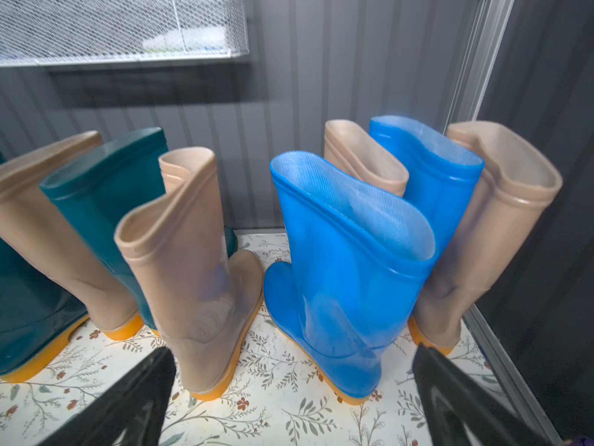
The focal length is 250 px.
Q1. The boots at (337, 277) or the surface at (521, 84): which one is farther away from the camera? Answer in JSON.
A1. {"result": "surface at (521, 84)"}

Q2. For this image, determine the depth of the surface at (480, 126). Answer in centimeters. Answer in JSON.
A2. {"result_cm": 29.2}

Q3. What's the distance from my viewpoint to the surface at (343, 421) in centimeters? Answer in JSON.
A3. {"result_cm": 31.2}

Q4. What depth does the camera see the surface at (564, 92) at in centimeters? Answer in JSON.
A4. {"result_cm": 29.7}

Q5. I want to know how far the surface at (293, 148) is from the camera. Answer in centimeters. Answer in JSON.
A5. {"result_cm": 52.9}

